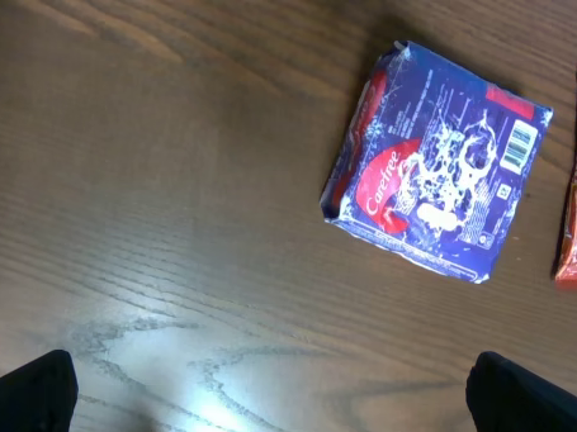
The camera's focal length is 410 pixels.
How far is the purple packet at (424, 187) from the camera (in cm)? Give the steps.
Real size: about 12.5 cm
Edge pixels: (399, 253), (470, 73)
Size in pixels = sqrt((470 - 399)^2 + (253 - 73)^2) = 193 px
Distance from the camera = focal length * real size / size in pixels = 410 * 12.5 / 193 = 26.6 cm
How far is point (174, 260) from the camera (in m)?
0.306
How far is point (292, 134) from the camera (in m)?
0.307
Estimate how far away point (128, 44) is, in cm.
28.6
